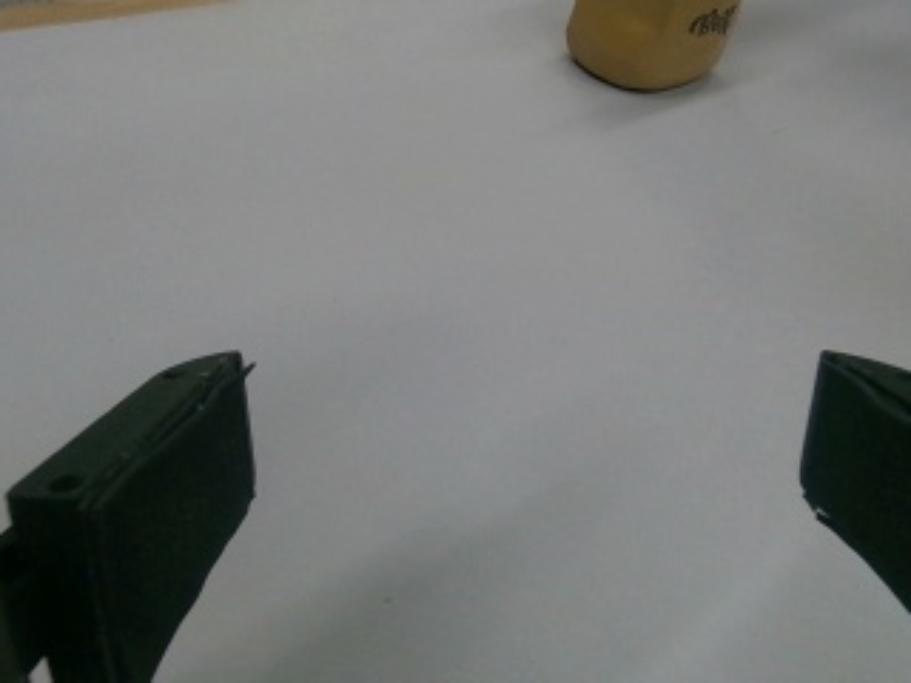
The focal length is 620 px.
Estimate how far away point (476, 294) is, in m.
0.198
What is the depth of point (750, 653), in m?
0.129
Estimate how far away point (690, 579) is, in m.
0.139
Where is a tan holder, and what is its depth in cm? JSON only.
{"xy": [656, 44], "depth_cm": 28.8}
